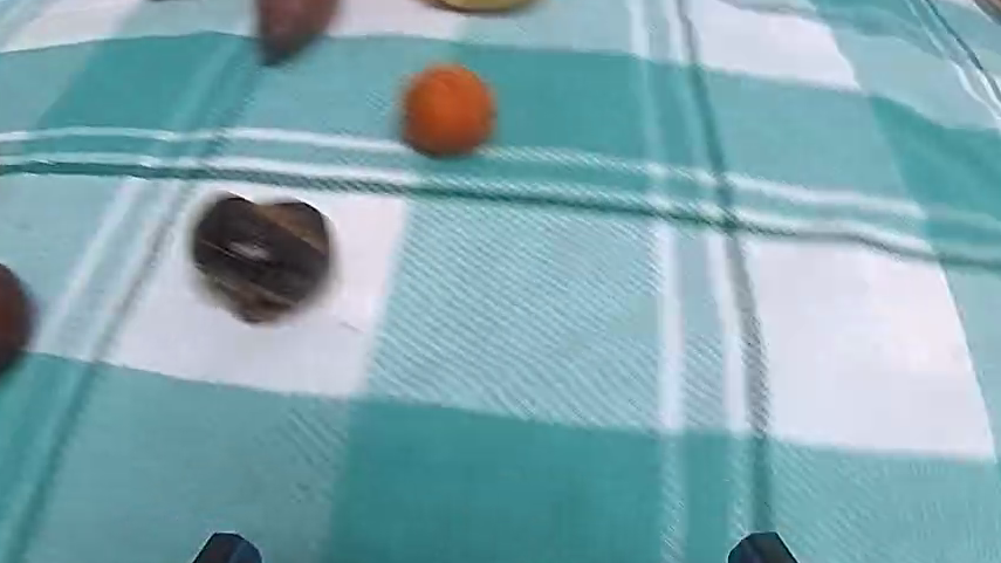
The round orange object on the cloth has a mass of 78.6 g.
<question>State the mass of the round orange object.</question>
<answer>The round orange object has a mass of 78.6 g.</answer>
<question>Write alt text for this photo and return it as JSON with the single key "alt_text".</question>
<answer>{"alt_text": "A round orange object and a dark, roughly heart-shaped object on a teal and white checked cloth, with other items partly visible at the edges."}</answer>
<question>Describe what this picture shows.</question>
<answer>A slightly blurry view from a gripper shows a teal and white checked cloth with a small round orange object, a dark roughly heart-shaped object, and a few reddish-brown and yellowish items partly in view near the edges.</answer>
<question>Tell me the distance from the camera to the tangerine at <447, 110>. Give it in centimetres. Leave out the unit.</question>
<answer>22.1</answer>
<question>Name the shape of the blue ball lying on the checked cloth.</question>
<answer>The ball-like object on the cloth is orange, not blue, and it is round.</answer>
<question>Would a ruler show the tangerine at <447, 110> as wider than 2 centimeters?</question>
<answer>yep</answer>
